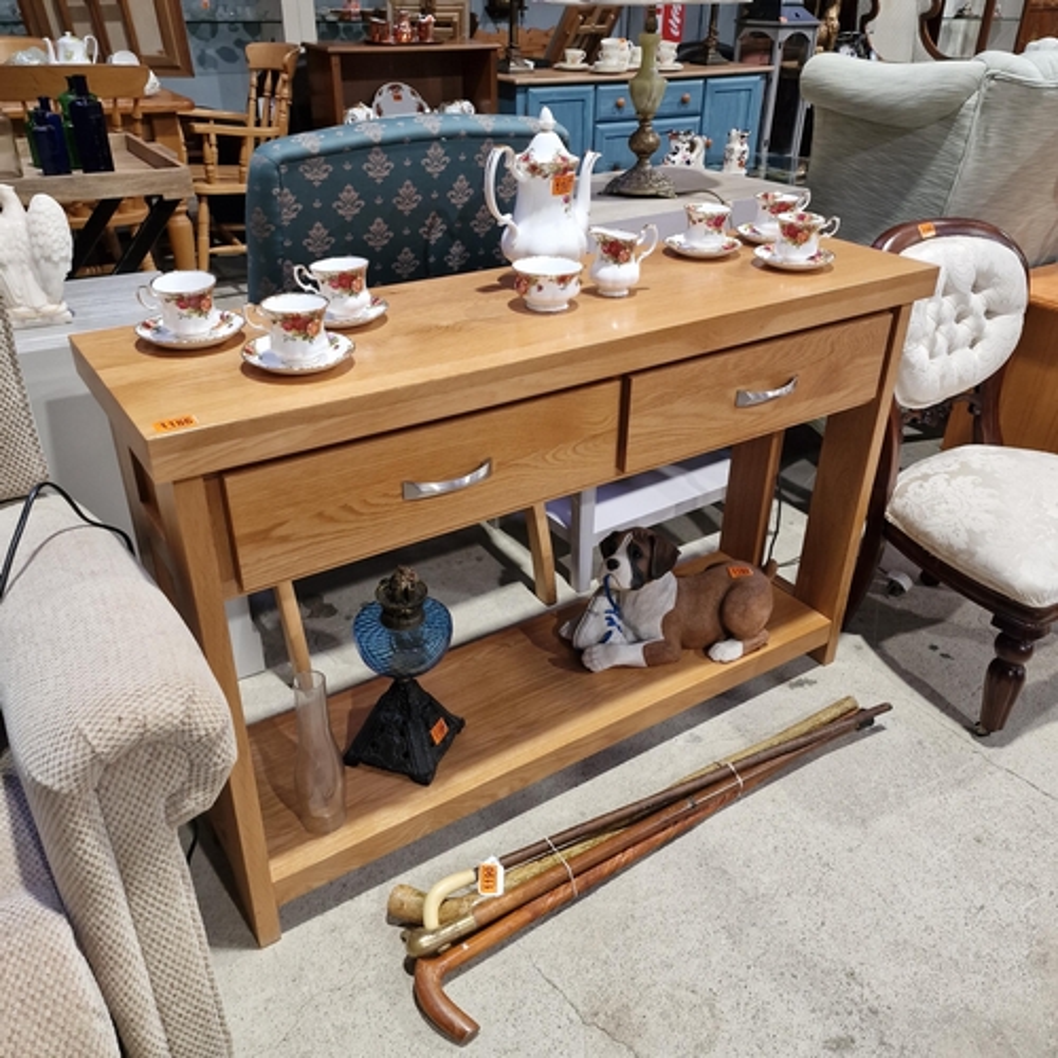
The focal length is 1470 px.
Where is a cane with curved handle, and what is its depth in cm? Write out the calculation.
Position in the image: (578, 887)
Opposite edges: (417, 1001), (887, 705)
Apparent size = √((887 − 417)² + (1001 − 705)²) = 555 px
Physical size ≈ 77.6 cm
Distance = focal length × physical size / apparent size = 1470 × 77.6 / 555 = 205.5 cm
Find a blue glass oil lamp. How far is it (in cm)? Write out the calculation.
Position in the image: (403, 659)
Opposite edges: (403, 566), (409, 777)
Apparent size = √((409 − 403)² + (777 − 566)²) = 211 px
Physical size ≈ 32.0 cm
Distance = focal length × physical size / apparent size = 1470 × 32.0 / 211 = 222.9 cm
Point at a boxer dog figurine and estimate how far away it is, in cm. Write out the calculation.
Position in the image: (669, 606)
Opposite edges: (561, 629), (771, 604)
Apparent size = √((771 − 561)² + (629 − 604)²) = 211 px
Physical size ≈ 35.4 cm
Distance = focal length × physical size / apparent size = 1470 × 35.4 / 211 = 246.6 cm
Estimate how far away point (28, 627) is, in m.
1.754
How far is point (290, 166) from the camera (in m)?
2.370
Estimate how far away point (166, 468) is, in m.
1.724
